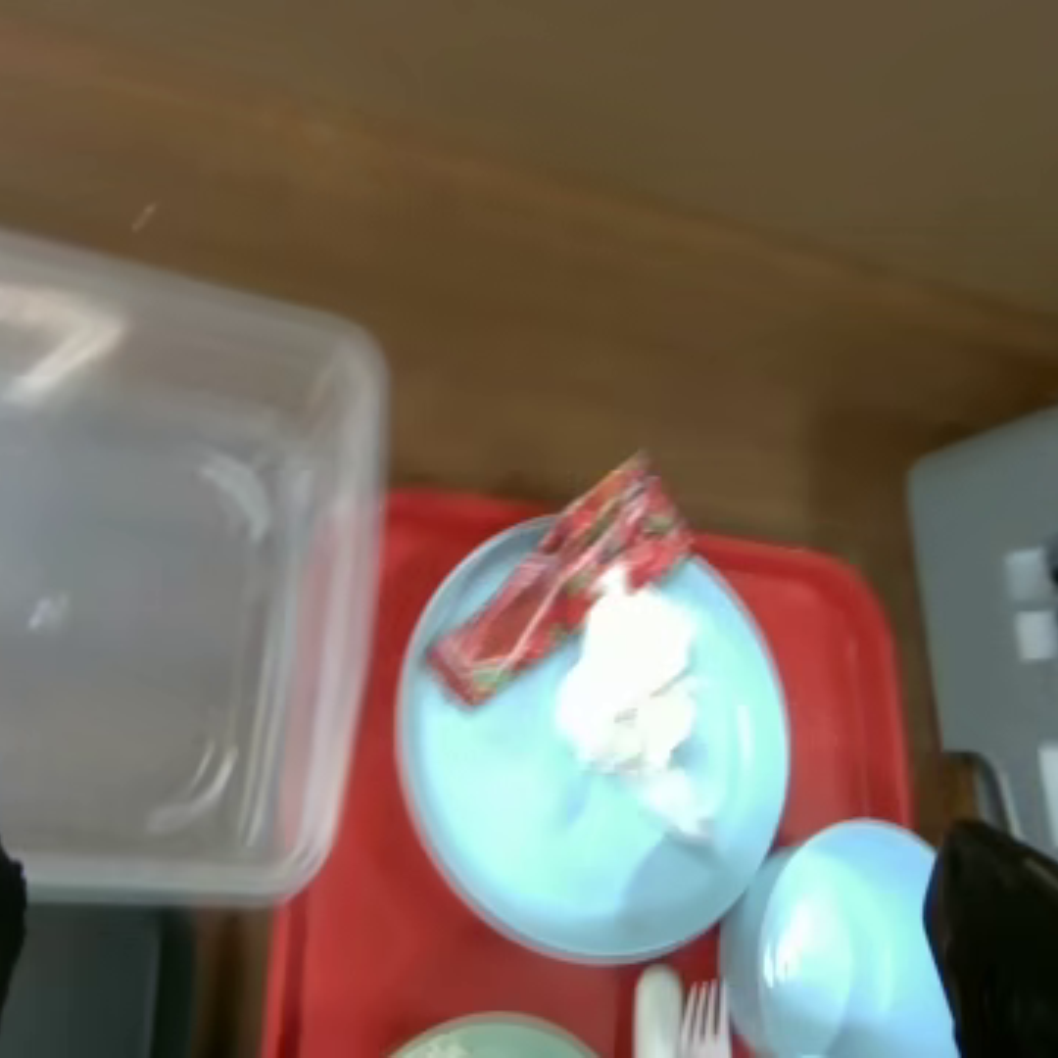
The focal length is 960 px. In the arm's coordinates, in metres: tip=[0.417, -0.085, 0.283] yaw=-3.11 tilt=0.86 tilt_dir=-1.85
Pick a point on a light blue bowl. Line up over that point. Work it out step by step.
Light blue bowl: at (830, 971)
Where the gripper would land: (235, 872)
Gap right in the picture ~ 0.273 m
Gap up in the picture ~ -0.041 m
Picture right, in the arm's axes = (cos(yaw), sin(yaw)) = (cos(-3.11), sin(-3.11)) = (-1.000, -0.032)
Picture up, in the arm's axes = (-sin(yaw), cos(yaw)) = (0.032, -1.000)
Move = gap right * picture right + gap up * picture up = 0.273 * (-1.000, -0.032) + (-0.041) * (0.032, -1.000) = (-0.274, 0.032) m
Target = tip + move = (0.417, -0.085) + (-0.274, 0.032) = (0.143, -0.053) m
Distance to move = sqrt((-0.274)**2 + 0.032**2) = 0.276 m
Lined up before moving (within 0.02 m)? 0.276 >= 0.02, so no
